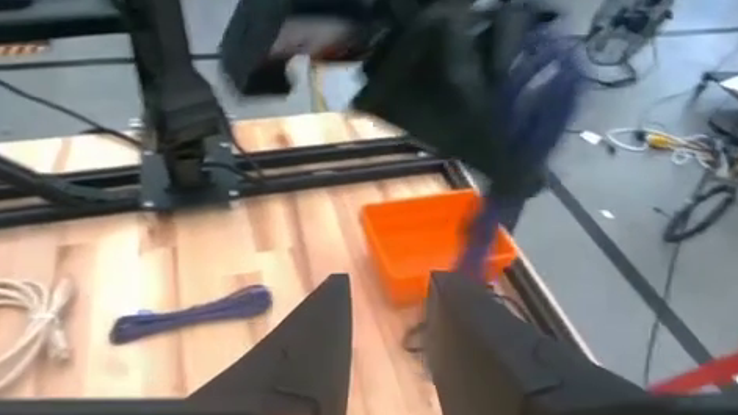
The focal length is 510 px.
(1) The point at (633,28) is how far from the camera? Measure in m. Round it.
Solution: about 2.9 m
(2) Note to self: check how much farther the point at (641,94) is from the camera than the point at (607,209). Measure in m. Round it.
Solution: about 0.8 m
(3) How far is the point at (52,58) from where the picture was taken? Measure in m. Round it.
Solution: about 2.5 m
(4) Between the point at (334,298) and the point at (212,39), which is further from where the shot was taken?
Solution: the point at (212,39)
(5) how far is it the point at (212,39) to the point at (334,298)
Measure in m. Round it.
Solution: about 3.0 m
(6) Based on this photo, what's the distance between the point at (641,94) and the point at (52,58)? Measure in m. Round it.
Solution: about 3.1 m
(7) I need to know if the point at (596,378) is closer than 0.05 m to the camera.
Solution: no
